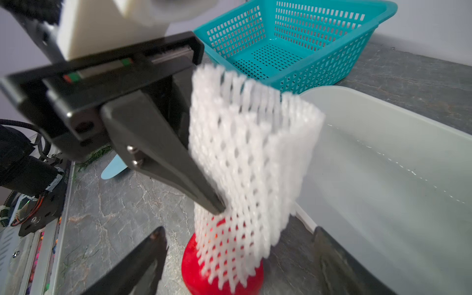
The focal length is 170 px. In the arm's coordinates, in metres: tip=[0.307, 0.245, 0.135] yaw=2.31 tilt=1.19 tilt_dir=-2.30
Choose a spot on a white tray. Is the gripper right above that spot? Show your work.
White tray: at (387, 187)
Going straight down, the gripper lands at: (238, 237)
Offset right in the image ≈ 0.150 m
Offset up in the image ≈ 0.069 m
Image right, in the arm's axes = (cos(yaw), sin(yaw)) = (cos(2.31), sin(2.31)) = (-0.674, 0.739)
Image up, in the arm's axes = (-sin(yaw), cos(yaw)) = (-0.739, -0.674)
Move = offset right × image right + offset up × image up = 0.150 × (-0.674, 0.739) + 0.069 × (-0.739, -0.674) = (-0.152, 0.064) m
New position = tip + move = (0.307, 0.245) + (-0.152, 0.064) = (0.155, 0.309) m
Distance to move = √((-0.152)² + 0.064²) = 0.165 m
Lined up (within 0.02 m)? 0.165 ≥ 0.02, so no
